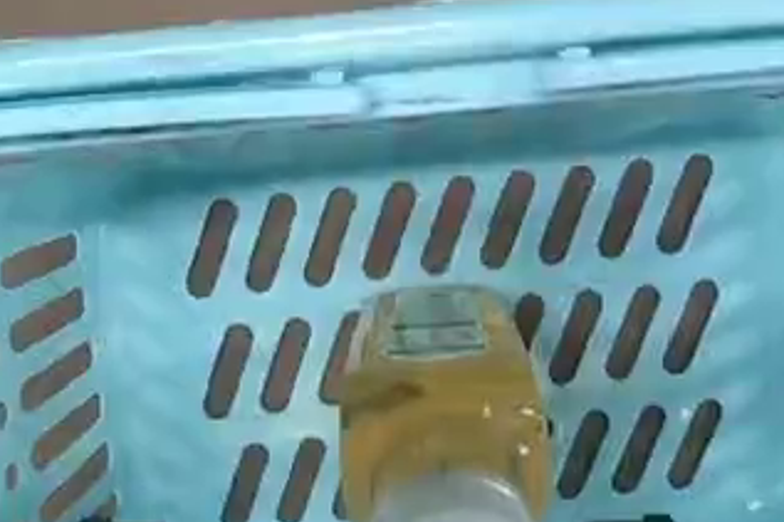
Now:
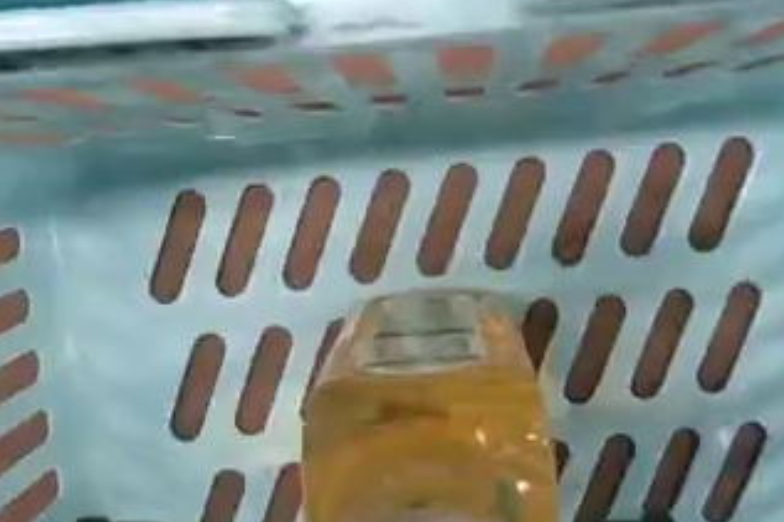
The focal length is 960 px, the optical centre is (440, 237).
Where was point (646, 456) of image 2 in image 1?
[619, 429]
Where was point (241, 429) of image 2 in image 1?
[266, 408]
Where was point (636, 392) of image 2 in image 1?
[611, 373]
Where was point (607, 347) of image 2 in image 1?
[585, 335]
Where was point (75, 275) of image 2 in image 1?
[121, 274]
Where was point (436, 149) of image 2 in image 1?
[441, 165]
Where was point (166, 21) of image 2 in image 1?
[279, 102]
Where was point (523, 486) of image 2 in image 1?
[525, 450]
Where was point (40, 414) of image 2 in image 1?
[95, 395]
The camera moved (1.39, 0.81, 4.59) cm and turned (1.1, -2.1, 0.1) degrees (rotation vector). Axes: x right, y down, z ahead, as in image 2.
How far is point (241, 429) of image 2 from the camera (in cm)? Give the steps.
In image 1: (266, 408)
Lens distortion: small
With the camera's turn undone = (266, 408) rotated by (-1.1, 2.1, -0.1) degrees = (302, 426)
Parallax in x = 302 - 241 = 61 px
Pixels from centre = 302 - 440 = -138 px
Depth = (focal length * move right - pixels from centre * move ahead) / parallax = (960 * 1.39 - (-138) * 4.59) / 61 = (1334.4 - (-633.42)) / 61 = 1967.82 / 61 = 32.3 cm
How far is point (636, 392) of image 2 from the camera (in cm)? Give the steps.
In image 1: (611, 373)
Lens distortion: small
With the camera's turn undone = (611, 373) rotated by (-1.1, 2.1, -0.1) degrees = (648, 393)
Parallax in x = 648 - 636 = 12 px
Pixels from centre = 648 - 440 = 208 px
Depth = (focal length * move right - pixels from centre * move ahead) / parallax = (960 * 1.39 - 208 * 4.59) / 12 = (1334.4 - 954.72) / 12 = 379.68 / 12 = 31.6 cm
